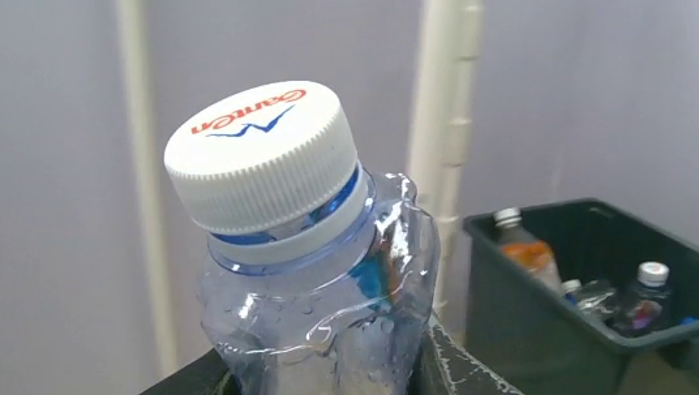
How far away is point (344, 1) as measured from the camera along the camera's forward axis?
70.5 cm

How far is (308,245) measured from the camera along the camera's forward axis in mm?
91

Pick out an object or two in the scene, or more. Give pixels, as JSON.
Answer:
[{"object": "crushed clear bottle", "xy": [309, 296]}]

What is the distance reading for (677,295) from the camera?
2.461 feet

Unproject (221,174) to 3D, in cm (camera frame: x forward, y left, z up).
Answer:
(8.2, 1.9, 0.3)

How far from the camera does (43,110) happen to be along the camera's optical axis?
606mm

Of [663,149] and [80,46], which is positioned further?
[663,149]

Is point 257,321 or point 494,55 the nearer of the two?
point 257,321

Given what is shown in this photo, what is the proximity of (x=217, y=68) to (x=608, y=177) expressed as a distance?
755mm

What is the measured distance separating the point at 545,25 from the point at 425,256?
961 millimetres

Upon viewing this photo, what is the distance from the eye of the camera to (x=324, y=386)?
0.097 meters

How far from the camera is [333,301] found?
9.4 centimetres

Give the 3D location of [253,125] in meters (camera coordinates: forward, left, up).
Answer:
(0.091, 0.015, 0.011)

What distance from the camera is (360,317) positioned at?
0.311 ft

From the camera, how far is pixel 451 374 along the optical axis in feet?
0.302

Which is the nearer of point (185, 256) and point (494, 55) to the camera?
point (185, 256)

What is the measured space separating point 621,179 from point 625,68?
7.84 inches

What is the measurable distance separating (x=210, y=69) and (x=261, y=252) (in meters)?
0.604
